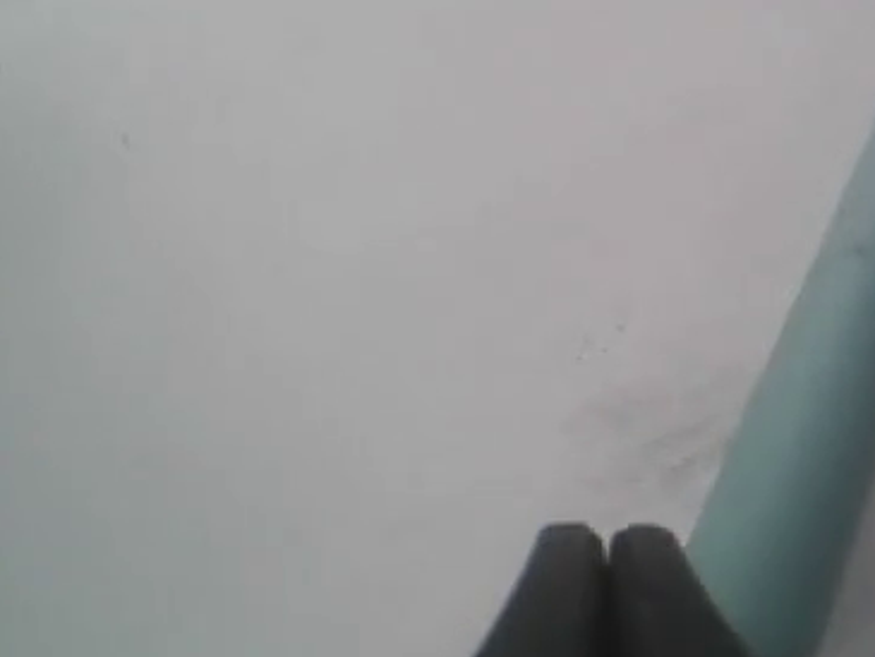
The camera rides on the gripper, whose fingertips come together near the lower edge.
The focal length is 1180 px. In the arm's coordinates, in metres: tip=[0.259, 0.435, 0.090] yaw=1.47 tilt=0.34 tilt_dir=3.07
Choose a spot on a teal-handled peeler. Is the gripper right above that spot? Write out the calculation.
Teal-handled peeler: at (777, 521)
Spot straight below the gripper: (593, 499)
Error right in the image ≈ 0.027 m
Error up in the image ≈ 0.001 m
Image right, in the arm's axes = (cos(yaw), sin(yaw)) = (cos(1.47), sin(1.47)) = (0.101, 0.995)
Image up, in the arm's axes = (-sin(yaw), cos(yaw)) = (-0.995, 0.101)
Move = error right · image right + error up · image up = 0.027 · (0.101, 0.995) + 0.001 · (-0.995, 0.101) = (0.002, 0.027) m
Target = tip + move = (0.259, 0.435) + (0.002, 0.027) = (0.261, 0.462) m
Length of the move = √(0.002² + 0.027²) = 0.027 m
Lined up (within 0.02 m)? 0.027 ≥ 0.02, so no
